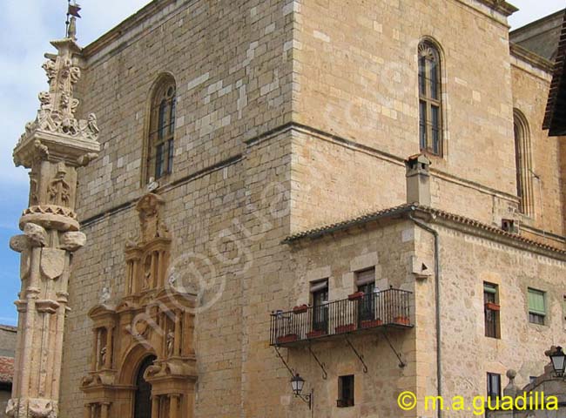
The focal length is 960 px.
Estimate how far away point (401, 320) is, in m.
17.250
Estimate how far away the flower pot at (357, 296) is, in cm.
1800.0
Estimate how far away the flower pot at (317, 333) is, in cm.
1857.8
